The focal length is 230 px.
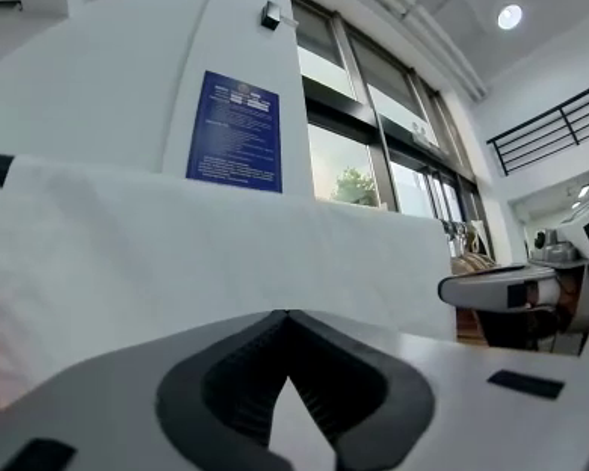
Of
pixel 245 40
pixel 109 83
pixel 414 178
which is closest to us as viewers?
pixel 109 83

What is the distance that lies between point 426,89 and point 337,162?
11.805 ft

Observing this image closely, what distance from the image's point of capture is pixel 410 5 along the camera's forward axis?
208.8cm

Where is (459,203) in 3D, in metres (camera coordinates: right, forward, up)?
(2.126, 2.561, 0.358)

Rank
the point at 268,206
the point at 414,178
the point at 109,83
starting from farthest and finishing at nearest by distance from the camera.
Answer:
the point at 414,178
the point at 109,83
the point at 268,206

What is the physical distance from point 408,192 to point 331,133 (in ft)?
2.92

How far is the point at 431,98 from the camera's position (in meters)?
3.40

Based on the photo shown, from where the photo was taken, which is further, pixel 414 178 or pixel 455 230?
pixel 414 178

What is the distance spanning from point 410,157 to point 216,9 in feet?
6.32

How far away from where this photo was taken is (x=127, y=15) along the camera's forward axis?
1.670 feet

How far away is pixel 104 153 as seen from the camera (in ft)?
1.50

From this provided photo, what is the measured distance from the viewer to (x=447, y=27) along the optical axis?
2793 mm

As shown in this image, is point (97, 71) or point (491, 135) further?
point (491, 135)

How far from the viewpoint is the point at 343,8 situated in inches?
80.82

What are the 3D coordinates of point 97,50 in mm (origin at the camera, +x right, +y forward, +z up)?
(-659, 450, 590)

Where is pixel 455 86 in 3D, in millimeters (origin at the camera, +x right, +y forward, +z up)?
(3378, 3532, 2935)

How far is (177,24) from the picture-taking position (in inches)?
24.35

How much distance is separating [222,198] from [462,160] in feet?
14.56

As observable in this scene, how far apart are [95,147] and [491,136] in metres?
6.10

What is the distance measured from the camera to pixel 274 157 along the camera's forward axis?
73.0 cm

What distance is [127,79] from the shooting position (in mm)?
504

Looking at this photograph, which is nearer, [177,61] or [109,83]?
[109,83]

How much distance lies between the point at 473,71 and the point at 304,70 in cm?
438.4
